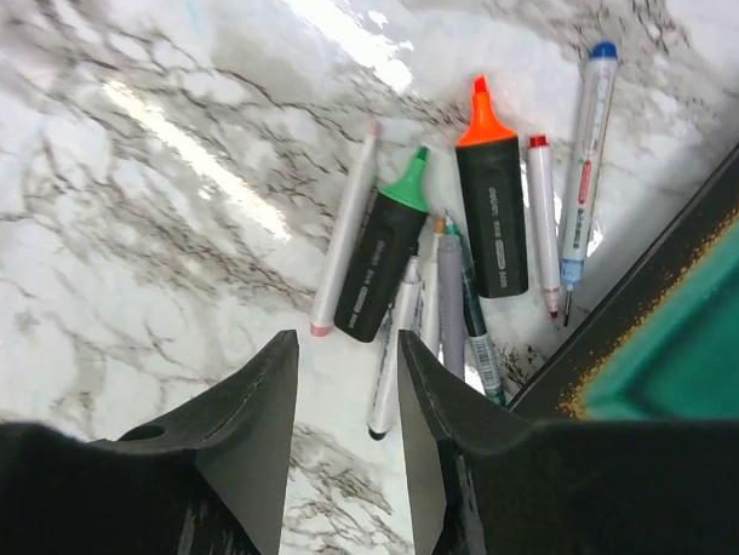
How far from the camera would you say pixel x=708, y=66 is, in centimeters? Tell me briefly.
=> Approximately 19.9 cm.
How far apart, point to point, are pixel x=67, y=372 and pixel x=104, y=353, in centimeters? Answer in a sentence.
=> My estimate is 3.3 cm.
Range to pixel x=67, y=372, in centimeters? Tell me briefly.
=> Roughly 29.5 cm from the viewpoint.
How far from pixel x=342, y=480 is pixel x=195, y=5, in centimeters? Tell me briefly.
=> Roughly 26.6 cm in a straight line.
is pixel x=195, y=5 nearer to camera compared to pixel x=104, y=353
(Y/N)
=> Y.
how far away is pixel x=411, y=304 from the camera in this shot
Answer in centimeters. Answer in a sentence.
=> I'd say 23.6 cm.
